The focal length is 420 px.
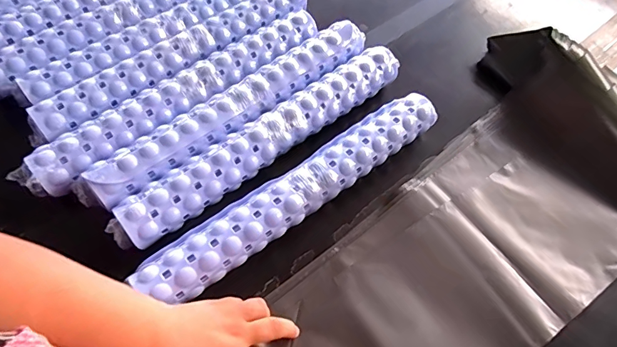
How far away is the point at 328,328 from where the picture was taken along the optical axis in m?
0.490

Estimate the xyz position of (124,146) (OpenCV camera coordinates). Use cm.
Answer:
(-23.9, -3.5, 55.2)

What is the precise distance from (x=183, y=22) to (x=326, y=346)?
0.519 m

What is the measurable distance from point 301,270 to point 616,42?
726 mm

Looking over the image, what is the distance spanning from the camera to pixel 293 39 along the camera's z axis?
2.179 feet

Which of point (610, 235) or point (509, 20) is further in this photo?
point (509, 20)

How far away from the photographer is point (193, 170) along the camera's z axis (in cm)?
52.9

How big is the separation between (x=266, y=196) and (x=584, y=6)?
751 millimetres

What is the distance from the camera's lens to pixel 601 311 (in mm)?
515

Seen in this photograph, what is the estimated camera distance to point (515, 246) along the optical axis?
1.808 ft

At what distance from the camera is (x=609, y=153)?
2.035ft

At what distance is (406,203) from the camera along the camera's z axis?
1.875 feet

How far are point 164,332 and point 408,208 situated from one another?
13.18 inches

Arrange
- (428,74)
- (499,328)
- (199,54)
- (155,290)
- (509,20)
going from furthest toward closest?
(509,20) → (428,74) → (199,54) → (499,328) → (155,290)

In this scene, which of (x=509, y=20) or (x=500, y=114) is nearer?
(x=500, y=114)

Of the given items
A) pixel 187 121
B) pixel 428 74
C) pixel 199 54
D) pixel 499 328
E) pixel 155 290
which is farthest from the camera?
pixel 428 74

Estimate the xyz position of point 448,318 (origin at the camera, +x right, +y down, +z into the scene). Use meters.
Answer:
(0.167, 0.172, 0.505)

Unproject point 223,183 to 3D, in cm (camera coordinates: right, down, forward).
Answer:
(-10.8, 1.3, 53.8)

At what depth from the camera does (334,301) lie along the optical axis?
505mm

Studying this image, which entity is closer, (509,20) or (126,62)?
(126,62)

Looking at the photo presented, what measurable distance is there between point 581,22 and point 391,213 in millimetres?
579

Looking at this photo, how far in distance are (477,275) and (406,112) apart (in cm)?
23.4

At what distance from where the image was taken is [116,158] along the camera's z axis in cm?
52.6
